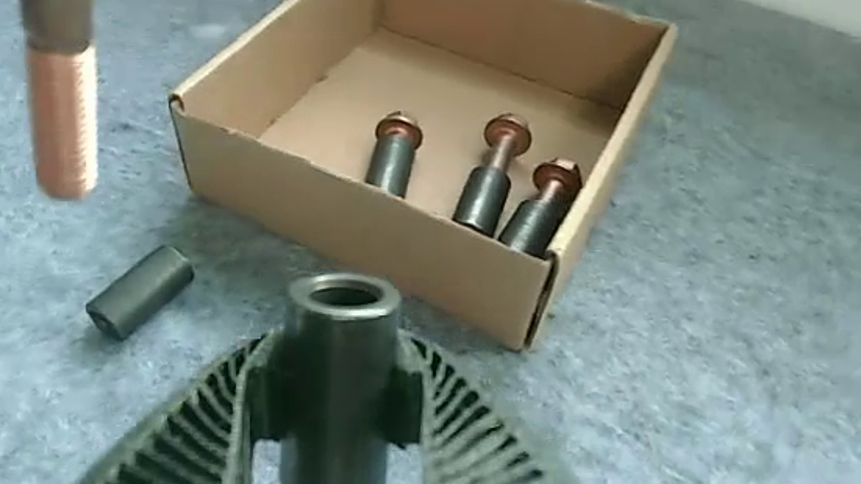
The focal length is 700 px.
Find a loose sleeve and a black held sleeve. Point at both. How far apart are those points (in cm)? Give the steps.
Loose sleeve: pixel (139, 292), depth ≈ 24.3 cm
Black held sleeve: pixel (338, 386), depth ≈ 11.3 cm
Offset across the image ≈ 7.6 cm
Depth offset = 24.3 - 11.3 = 13.0 cm
Total distance = √(offset across the image² + depth offset²) = √(7.6² + 13.0²) = 15.1 cm
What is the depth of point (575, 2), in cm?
31.7
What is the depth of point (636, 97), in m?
0.266
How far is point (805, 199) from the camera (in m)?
0.306
